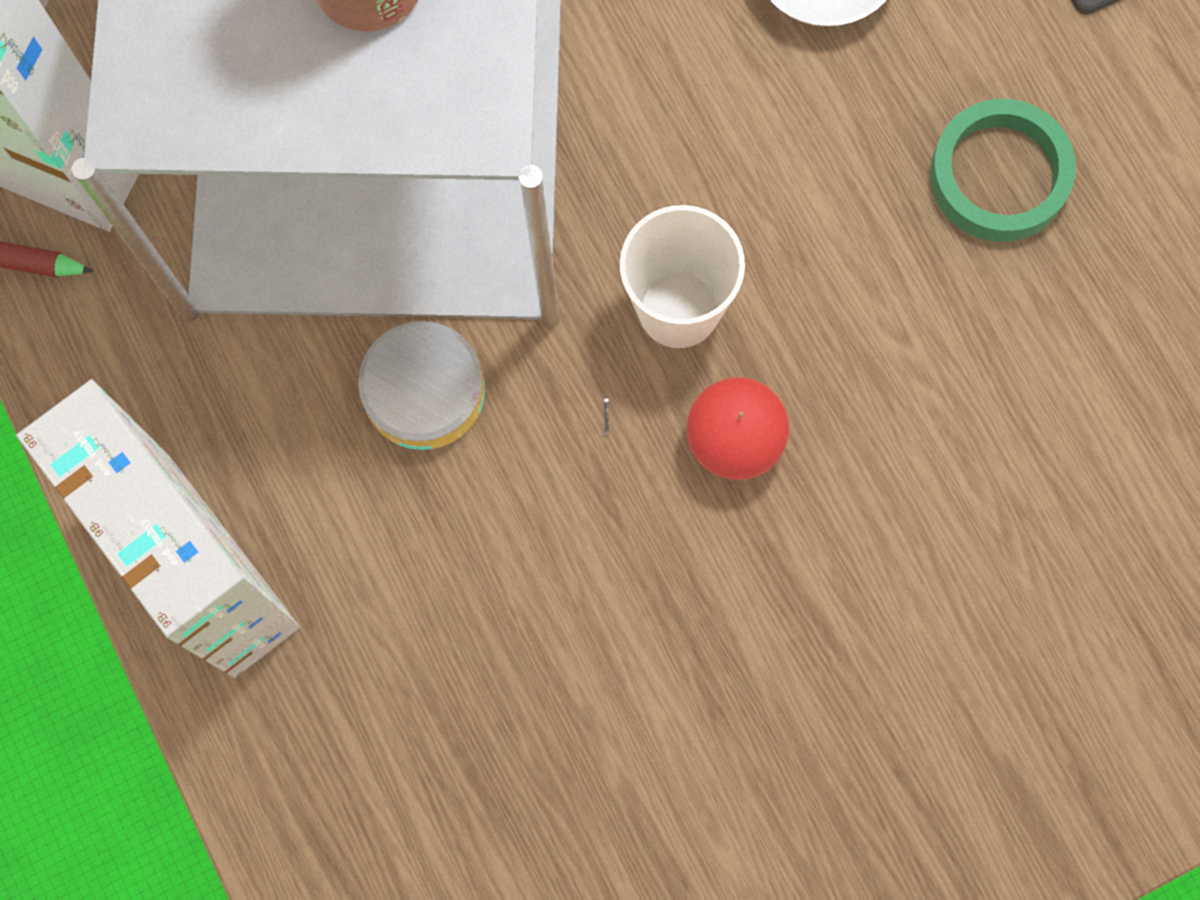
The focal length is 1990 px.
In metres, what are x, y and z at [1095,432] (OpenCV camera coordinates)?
(0.344, -0.012, 1.381)

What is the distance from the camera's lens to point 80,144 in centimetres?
132.0

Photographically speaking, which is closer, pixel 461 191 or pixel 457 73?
pixel 457 73

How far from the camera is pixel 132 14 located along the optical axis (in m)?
1.161

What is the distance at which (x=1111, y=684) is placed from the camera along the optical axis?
1.341 metres

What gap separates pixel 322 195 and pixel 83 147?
0.579 feet

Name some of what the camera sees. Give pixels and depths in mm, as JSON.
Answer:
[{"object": "cup", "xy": [681, 273], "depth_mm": 1408}]

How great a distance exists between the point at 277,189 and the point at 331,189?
0.127ft

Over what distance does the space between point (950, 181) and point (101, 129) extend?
0.592 m

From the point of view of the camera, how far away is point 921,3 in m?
1.457

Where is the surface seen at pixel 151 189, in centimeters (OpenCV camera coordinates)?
(-32.4, -18.8, 143.4)

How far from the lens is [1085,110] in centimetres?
143.6

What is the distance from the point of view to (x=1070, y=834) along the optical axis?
4.327 ft

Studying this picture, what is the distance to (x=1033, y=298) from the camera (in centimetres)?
140.4

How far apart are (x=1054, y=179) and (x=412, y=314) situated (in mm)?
466

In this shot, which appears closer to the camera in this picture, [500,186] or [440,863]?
[440,863]

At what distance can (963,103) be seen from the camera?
143.9cm

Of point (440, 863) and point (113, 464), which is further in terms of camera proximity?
point (440, 863)
